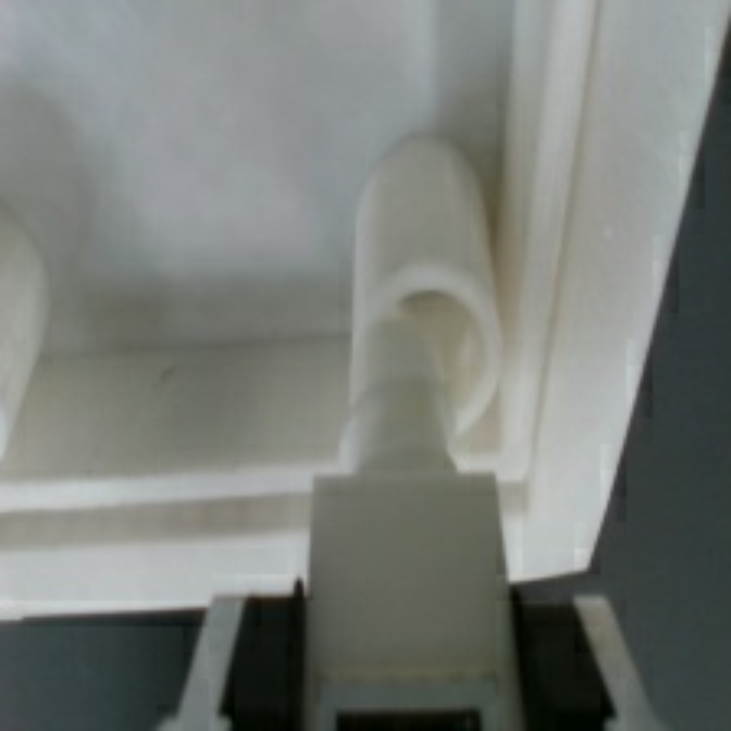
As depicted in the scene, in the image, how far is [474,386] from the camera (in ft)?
0.379

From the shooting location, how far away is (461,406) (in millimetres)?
118

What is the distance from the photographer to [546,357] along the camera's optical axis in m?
0.110

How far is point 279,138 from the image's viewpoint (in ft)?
0.388

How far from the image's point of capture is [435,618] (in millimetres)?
71

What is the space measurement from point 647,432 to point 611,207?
0.091 m

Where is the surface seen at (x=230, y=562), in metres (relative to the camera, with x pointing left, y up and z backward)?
(0.040, -0.032, -0.146)

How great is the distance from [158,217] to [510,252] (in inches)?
3.33

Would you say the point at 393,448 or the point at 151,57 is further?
the point at 151,57

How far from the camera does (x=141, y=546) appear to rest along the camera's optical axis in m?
0.144

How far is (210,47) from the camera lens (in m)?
0.110

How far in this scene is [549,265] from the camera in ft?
0.329

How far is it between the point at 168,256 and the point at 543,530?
0.106 metres

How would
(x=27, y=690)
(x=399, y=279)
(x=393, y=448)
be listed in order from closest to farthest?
1. (x=393, y=448)
2. (x=399, y=279)
3. (x=27, y=690)

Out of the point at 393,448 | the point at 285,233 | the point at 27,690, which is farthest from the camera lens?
the point at 27,690

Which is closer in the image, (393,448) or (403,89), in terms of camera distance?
(393,448)

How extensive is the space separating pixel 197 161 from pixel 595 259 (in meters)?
0.088

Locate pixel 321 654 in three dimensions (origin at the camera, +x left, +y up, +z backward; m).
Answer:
(0.007, -0.023, -0.071)

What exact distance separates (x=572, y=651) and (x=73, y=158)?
120 mm

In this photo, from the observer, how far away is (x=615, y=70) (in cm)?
8.4

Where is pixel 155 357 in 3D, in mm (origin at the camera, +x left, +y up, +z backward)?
(61, 0, -145)

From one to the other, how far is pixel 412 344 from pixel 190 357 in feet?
0.261
